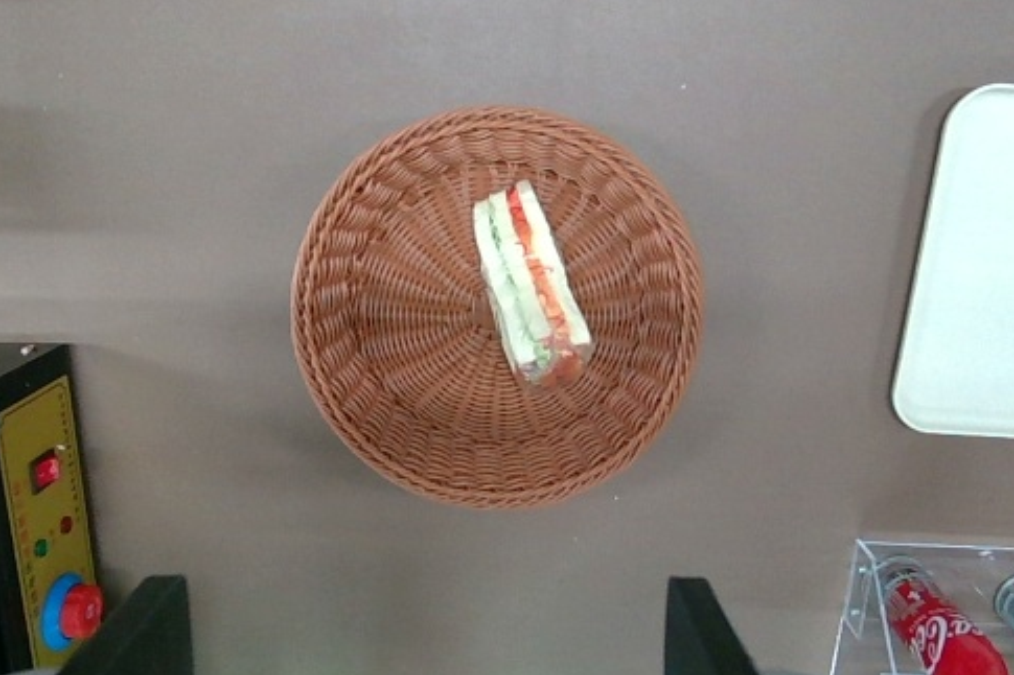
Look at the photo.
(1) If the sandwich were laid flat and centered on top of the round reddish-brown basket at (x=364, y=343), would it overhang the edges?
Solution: No
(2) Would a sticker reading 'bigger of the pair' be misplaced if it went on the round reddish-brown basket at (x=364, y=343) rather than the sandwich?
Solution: No
